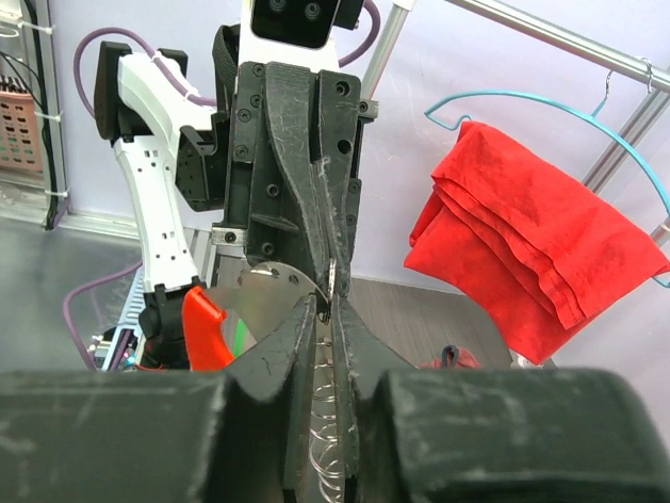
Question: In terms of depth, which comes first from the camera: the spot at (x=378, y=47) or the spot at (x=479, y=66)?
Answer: The spot at (x=378, y=47)

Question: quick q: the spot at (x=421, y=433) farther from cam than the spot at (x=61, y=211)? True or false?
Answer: False

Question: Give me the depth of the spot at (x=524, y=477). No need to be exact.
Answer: 30mm

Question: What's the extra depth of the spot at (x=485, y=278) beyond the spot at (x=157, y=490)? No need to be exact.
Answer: 670mm

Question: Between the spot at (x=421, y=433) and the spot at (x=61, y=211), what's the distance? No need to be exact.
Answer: 885mm

